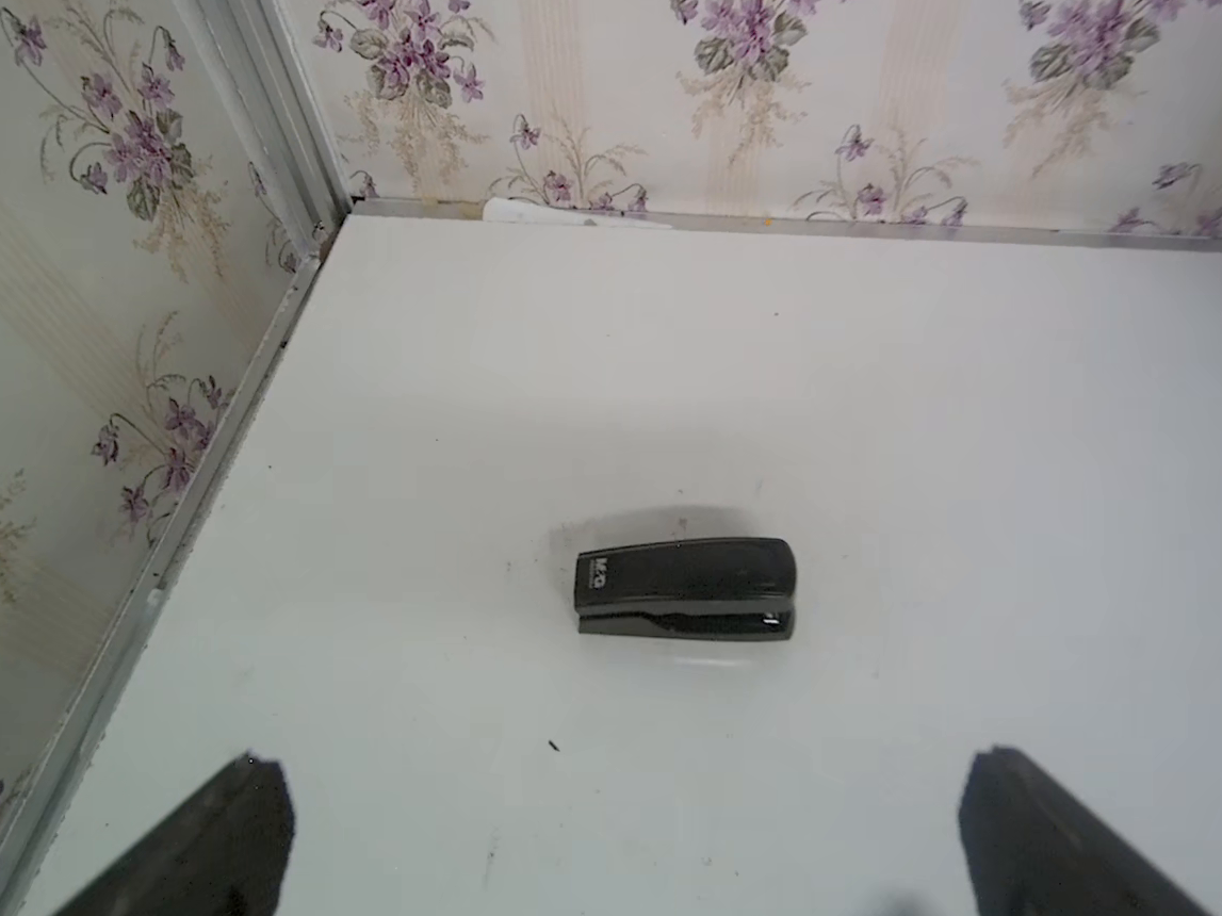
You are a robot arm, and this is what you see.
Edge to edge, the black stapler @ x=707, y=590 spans 4.7cm.
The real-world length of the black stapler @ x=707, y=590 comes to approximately 9.8cm.
